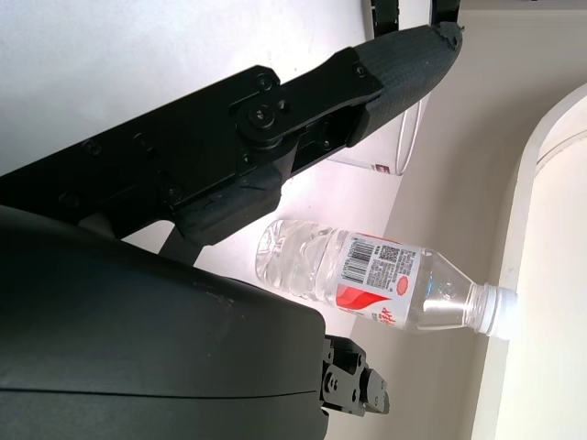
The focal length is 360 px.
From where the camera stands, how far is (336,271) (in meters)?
0.24

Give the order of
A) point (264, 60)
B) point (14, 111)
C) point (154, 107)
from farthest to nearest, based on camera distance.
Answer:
point (264, 60) → point (154, 107) → point (14, 111)

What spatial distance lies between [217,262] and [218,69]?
0.11 m

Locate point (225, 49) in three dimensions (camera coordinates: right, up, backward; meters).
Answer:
(-0.039, 0.087, -0.182)

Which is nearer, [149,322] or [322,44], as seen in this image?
[149,322]

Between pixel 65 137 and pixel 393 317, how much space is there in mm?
194

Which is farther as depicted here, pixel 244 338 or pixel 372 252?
pixel 372 252

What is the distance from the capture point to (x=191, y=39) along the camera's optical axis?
0.16 m

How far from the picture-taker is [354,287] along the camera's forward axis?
231mm

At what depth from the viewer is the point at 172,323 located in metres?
0.06

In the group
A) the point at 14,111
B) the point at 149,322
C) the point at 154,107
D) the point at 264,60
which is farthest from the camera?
the point at 264,60

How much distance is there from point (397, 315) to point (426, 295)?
0.86 inches

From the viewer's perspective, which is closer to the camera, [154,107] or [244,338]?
[244,338]

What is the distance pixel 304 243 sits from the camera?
0.26 meters

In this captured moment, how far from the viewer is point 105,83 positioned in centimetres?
12.9

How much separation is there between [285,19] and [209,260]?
0.513ft

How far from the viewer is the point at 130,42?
0.438 ft

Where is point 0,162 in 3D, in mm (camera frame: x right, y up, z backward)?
(-89, 17, -106)

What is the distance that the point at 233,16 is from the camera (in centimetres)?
18.1

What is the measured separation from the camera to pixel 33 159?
11.4 centimetres

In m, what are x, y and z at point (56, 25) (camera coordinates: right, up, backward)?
(-0.075, 0.060, -0.109)

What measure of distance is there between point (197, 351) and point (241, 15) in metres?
0.18

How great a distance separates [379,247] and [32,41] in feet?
0.65
